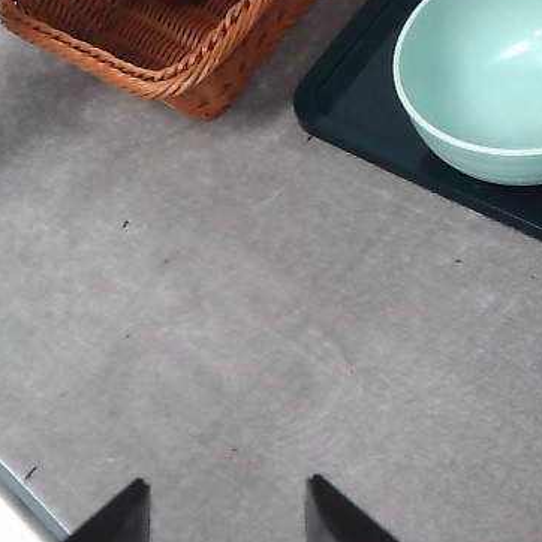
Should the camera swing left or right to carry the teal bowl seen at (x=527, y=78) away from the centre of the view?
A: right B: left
B

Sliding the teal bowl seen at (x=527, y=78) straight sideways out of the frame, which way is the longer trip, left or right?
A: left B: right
A

